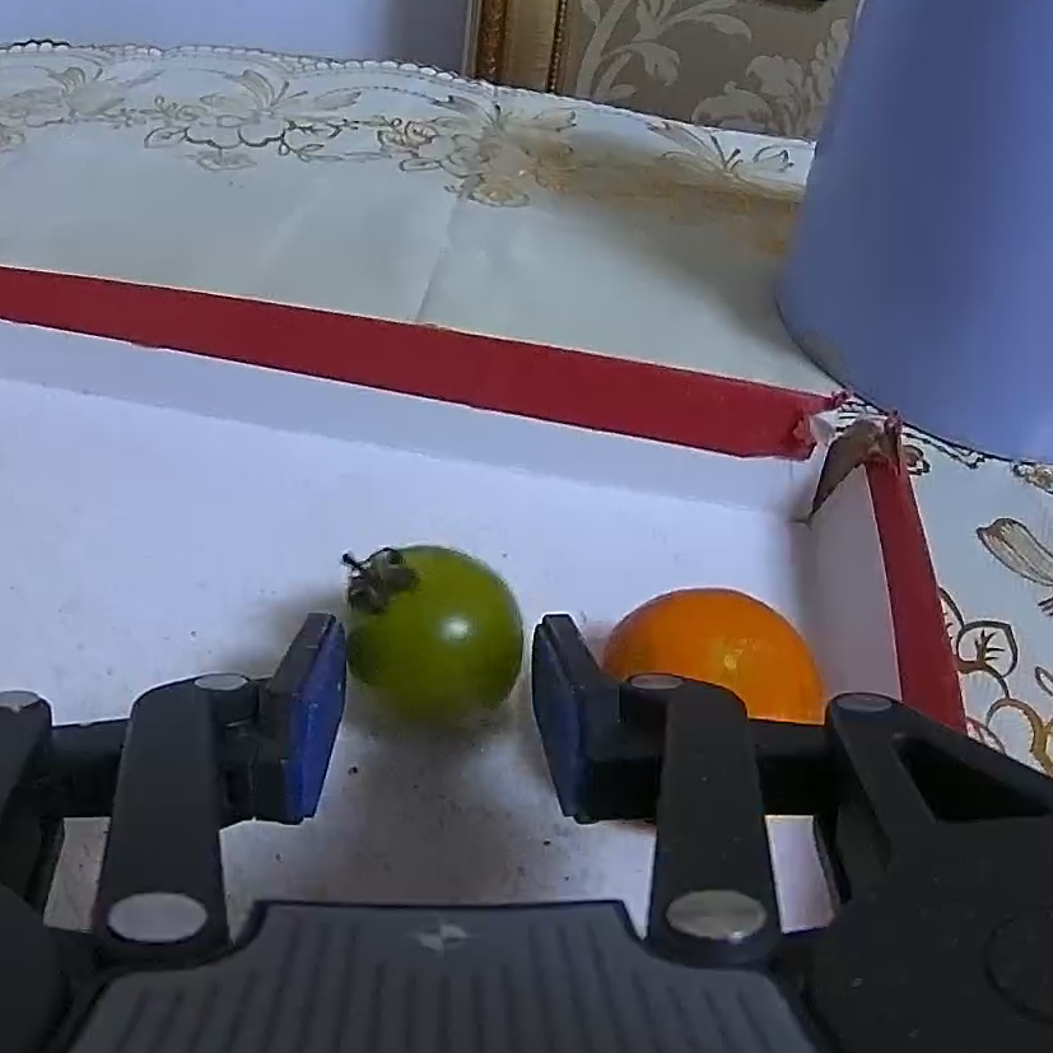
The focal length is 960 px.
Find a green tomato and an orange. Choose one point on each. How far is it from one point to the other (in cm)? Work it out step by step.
Green tomato: at (438, 632), depth ≈ 14.2 cm
Orange: at (716, 653), depth ≈ 15.4 cm
Difference across the image ≈ 4.8 cm
Depth difference = 15.4 - 14.2 = 1.2 cm
Distance = √(difference across the image² + depth difference²) = √(4.8² + 1.2²) = 4.9 cm
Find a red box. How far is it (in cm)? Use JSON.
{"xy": [308, 341], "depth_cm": 23.8}
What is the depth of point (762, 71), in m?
0.77
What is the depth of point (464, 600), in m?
0.14
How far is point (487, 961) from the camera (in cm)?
5.3
